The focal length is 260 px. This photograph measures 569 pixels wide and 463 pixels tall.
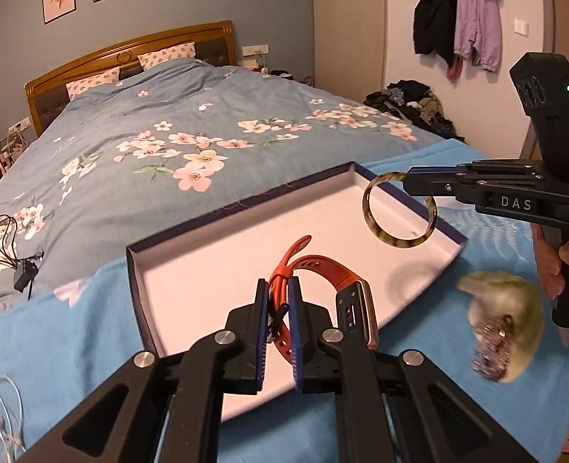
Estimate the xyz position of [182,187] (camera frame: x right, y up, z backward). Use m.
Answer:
(-0.187, 0.080, -0.452)

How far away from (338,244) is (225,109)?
87.7 centimetres

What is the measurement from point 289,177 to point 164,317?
1.199ft

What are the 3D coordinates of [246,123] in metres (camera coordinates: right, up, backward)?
(-0.126, 0.356, -0.815)

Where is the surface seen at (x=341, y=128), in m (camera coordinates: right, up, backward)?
(0.173, 0.308, -0.738)

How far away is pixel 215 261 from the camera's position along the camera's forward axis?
256mm

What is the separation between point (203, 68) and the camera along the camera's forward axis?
1.487 meters

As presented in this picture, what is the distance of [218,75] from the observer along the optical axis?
4.867ft

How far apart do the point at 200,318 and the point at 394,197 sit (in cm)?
25.4

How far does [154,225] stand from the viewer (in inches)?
15.70

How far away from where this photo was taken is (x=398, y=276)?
23.8 centimetres

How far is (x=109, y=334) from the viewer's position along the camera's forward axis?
186mm

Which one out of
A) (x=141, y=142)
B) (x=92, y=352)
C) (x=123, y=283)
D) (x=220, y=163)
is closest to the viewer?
(x=92, y=352)

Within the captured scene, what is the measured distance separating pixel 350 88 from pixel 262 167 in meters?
2.031

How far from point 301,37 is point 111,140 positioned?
7.410 feet

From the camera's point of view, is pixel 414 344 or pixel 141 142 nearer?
pixel 414 344

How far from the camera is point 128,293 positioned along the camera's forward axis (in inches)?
8.74

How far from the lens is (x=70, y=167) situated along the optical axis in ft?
1.875

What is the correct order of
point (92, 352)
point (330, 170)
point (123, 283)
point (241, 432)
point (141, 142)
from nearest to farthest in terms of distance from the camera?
1. point (241, 432)
2. point (92, 352)
3. point (123, 283)
4. point (330, 170)
5. point (141, 142)

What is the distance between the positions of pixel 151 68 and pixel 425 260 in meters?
1.987

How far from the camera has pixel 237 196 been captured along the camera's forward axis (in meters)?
0.461

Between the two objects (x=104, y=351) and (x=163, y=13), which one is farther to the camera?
(x=163, y=13)

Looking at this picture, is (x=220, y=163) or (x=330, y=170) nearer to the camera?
(x=330, y=170)
